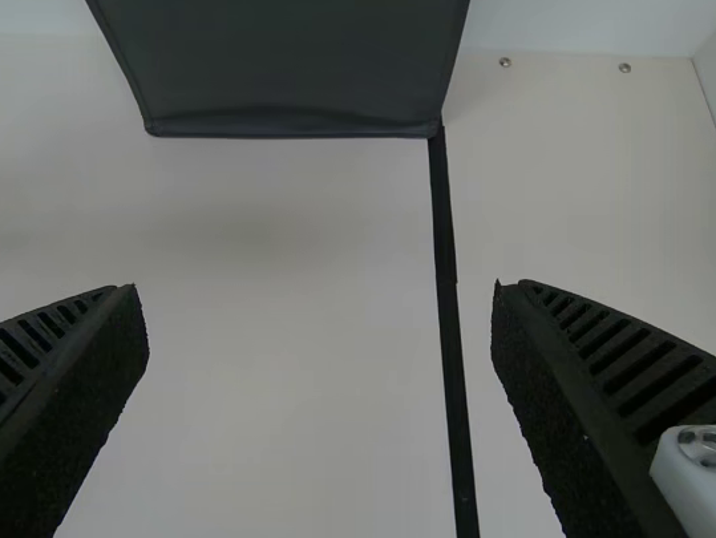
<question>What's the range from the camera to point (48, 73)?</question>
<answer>55.0 centimetres</answer>
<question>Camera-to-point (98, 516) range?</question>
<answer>38.0 centimetres</answer>
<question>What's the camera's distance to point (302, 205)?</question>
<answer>49.8 centimetres</answer>
